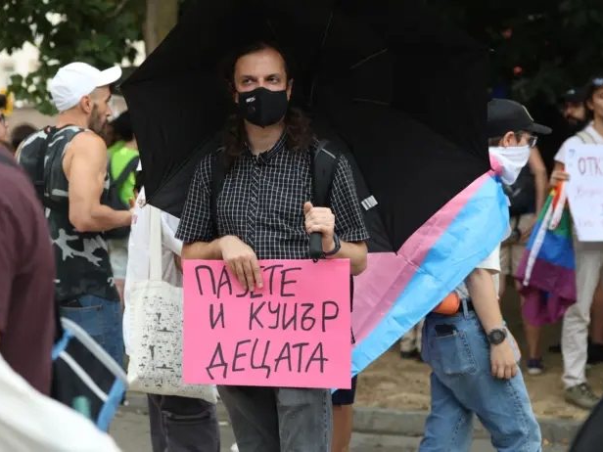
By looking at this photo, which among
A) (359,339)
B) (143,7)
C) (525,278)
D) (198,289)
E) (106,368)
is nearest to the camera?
(106,368)

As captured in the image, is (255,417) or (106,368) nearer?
(106,368)

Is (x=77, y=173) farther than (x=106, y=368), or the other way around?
(x=77, y=173)

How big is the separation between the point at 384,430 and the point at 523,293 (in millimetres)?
1582

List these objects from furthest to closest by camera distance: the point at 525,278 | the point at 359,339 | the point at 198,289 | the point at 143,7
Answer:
the point at 143,7 > the point at 525,278 > the point at 359,339 > the point at 198,289

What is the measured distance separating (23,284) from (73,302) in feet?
9.83

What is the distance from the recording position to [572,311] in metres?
8.38

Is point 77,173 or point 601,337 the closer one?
point 77,173

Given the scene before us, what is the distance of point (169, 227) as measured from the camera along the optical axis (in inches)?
198

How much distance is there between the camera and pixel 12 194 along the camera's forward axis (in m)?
2.49

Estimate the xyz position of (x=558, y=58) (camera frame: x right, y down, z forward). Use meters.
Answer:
(2.40, -1.57, 11.35)

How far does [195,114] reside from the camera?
4.62m

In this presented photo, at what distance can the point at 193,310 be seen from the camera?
420 centimetres

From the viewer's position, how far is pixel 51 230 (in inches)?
220

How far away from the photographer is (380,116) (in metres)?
4.60

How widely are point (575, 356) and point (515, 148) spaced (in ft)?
10.7

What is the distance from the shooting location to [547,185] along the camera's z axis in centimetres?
924

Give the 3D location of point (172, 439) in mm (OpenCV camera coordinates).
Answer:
(-539, 896, 5126)

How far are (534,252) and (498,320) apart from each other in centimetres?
358

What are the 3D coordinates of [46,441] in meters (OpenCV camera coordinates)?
(-0.47, 0.40, 2.25)

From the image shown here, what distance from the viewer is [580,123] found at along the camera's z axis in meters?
9.38

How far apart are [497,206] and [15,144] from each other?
800cm

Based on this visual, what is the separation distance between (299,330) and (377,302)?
3.16 feet
